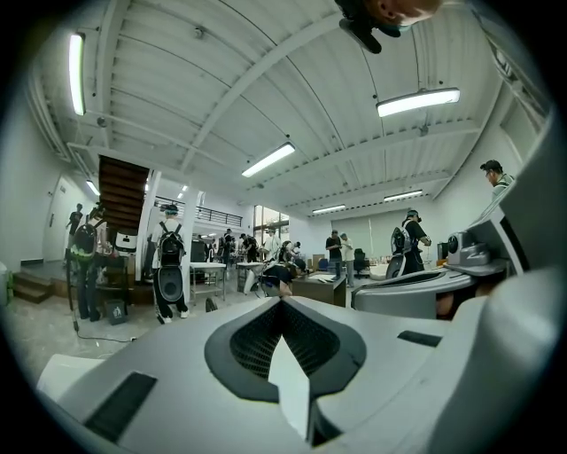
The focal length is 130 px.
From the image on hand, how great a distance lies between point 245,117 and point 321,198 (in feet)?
11.106

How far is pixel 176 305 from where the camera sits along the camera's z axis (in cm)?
154.1

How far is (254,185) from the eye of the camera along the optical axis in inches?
140.94

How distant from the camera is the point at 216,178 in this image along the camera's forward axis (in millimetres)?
3097

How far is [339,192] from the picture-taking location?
12.948ft

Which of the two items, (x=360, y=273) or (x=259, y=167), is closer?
(x=259, y=167)

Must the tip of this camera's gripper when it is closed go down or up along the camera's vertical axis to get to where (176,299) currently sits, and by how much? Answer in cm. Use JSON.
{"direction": "down", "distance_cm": 89.1}

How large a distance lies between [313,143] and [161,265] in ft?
9.564

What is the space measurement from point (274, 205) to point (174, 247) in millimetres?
3496

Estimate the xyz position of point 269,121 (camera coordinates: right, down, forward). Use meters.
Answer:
(-0.215, -1.531, 1.655)

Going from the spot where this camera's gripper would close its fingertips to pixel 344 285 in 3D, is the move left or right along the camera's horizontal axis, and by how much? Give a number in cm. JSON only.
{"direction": "right", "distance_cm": 81.5}

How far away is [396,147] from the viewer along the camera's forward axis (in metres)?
1.876

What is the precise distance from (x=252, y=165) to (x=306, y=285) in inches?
81.96

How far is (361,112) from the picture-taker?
4.491 ft

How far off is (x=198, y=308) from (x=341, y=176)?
165.17 inches

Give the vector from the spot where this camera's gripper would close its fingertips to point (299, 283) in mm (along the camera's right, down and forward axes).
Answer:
(157, 556, 1263)

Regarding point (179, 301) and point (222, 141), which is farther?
point (222, 141)

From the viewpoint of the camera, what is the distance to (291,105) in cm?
140.2

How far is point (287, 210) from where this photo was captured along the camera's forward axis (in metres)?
4.966

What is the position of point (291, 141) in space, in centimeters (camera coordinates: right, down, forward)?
(11.0, -145.1, 204.7)

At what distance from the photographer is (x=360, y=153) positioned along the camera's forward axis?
197.9 cm

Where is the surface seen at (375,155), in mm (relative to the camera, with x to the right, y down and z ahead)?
(1825, -1436, 2210)

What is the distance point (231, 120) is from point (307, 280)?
237.1 centimetres

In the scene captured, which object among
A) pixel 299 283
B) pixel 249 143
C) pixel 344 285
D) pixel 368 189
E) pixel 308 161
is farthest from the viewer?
pixel 368 189

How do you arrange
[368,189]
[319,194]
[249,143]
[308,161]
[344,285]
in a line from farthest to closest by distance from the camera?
[319,194] → [368,189] → [308,161] → [249,143] → [344,285]

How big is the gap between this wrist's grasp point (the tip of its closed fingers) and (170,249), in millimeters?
2002

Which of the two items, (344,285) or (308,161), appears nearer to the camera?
(344,285)
